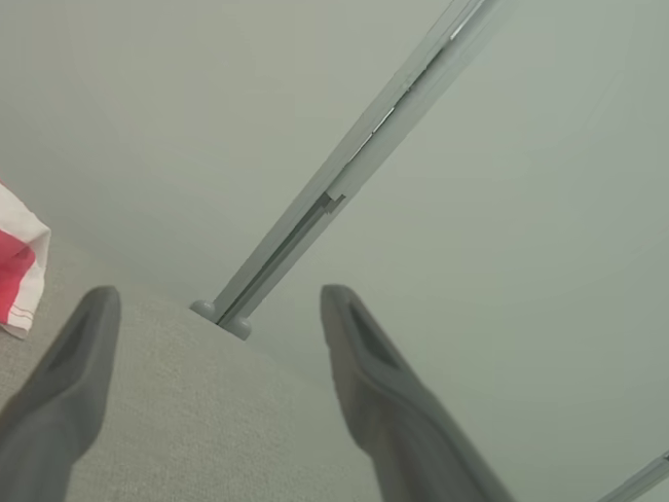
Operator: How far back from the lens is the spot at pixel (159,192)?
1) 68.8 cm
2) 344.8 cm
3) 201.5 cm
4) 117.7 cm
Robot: 1)
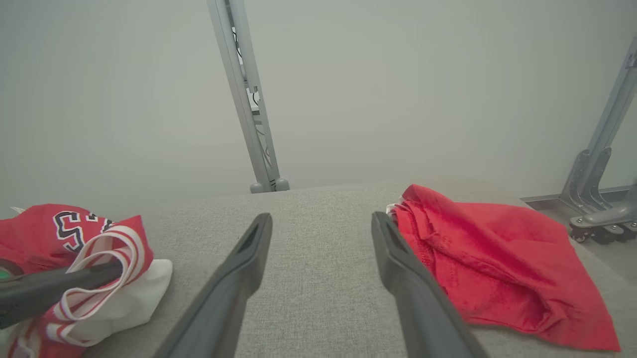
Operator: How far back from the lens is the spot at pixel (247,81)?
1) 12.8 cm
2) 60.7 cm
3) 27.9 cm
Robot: 2)
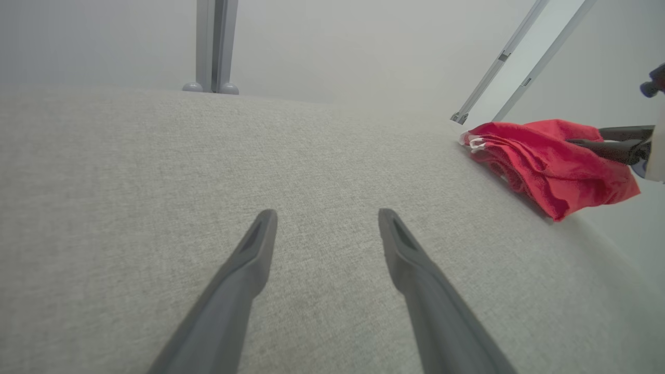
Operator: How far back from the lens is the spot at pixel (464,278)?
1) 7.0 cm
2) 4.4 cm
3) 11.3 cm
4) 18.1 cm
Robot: 4)
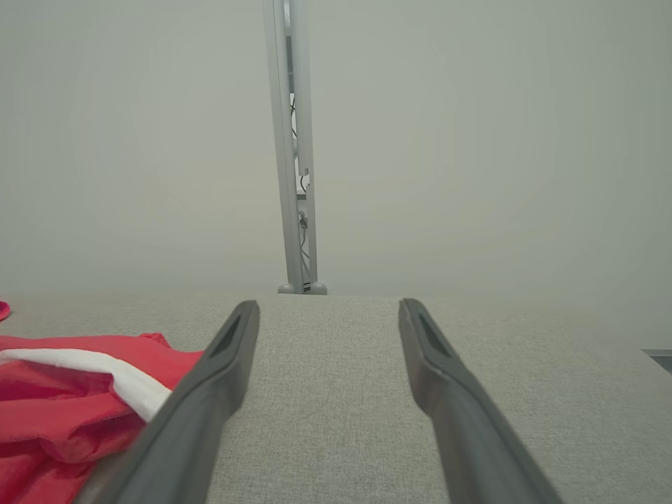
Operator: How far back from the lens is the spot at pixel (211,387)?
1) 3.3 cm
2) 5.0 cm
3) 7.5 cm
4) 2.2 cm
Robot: 3)
